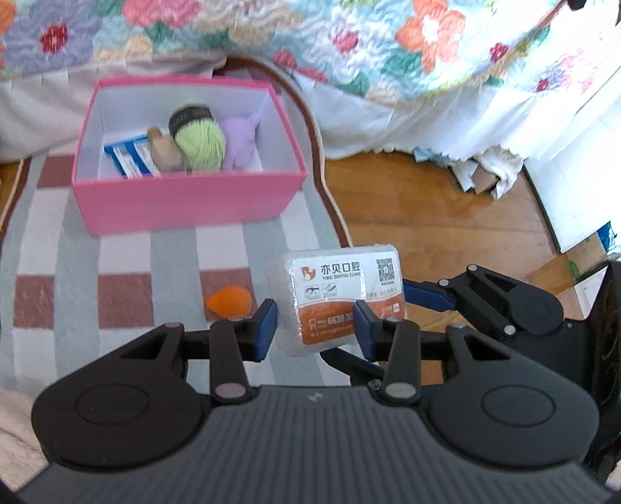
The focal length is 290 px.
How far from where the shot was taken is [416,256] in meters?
0.559

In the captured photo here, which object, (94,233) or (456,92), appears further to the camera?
(456,92)

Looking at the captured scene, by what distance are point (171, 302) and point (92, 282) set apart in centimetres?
10.6

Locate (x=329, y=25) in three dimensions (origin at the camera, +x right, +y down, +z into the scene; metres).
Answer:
(0.023, -0.315, 0.341)

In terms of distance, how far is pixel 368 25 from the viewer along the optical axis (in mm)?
339

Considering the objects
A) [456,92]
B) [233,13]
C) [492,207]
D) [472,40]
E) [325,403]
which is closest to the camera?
[325,403]

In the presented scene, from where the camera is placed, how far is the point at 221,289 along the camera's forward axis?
1.140ft

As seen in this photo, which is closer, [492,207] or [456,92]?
[456,92]

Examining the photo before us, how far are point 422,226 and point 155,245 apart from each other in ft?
1.746

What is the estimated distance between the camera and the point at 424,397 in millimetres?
59

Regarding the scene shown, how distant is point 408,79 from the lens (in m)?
0.418

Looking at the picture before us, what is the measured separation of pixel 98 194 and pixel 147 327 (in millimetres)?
157

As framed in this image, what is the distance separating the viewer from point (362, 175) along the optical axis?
0.610 meters

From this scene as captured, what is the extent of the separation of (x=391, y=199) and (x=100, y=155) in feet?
1.856

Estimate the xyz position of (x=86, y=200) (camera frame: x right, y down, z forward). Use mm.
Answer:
(-242, -42, 237)

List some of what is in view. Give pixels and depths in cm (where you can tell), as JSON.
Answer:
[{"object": "clear-wrapped pack", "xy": [333, 287]}, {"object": "open pink box", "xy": [186, 202], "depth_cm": 31.4}, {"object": "orange teardrop sponge", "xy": [229, 304], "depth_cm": 31.5}, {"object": "green yarn ball", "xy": [202, 145], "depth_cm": 36.5}, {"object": "rug", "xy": [58, 252]}, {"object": "purple plush", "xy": [241, 143], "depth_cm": 43.2}]

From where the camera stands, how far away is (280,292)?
0.148 meters

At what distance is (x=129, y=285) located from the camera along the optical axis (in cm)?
29.3
